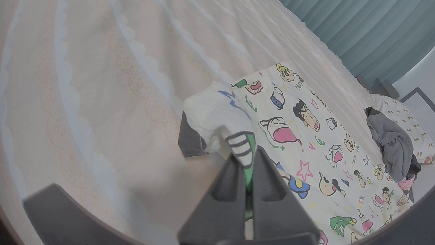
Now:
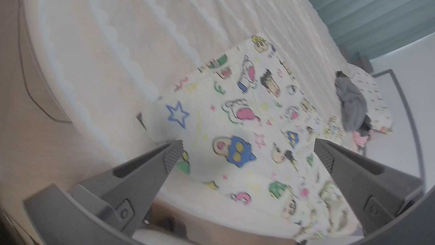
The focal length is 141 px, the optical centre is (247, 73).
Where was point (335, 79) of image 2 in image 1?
[367, 120]
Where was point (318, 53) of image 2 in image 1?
[342, 91]
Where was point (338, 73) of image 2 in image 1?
[368, 111]
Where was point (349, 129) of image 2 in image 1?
[397, 180]
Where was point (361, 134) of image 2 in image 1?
[408, 177]
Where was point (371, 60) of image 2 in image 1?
[394, 84]
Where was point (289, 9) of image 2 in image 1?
[295, 42]
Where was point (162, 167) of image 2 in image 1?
on the gripper
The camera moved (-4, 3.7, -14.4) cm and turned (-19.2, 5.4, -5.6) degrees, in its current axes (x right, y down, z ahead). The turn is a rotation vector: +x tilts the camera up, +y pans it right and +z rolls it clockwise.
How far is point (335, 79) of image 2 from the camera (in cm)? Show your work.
In image 1: (367, 120)
Lens distortion: too large to triangulate
Depth: about 70.9 cm
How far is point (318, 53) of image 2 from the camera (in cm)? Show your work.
In image 1: (342, 91)
Lens distortion: too large to triangulate
Depth: about 63.0 cm
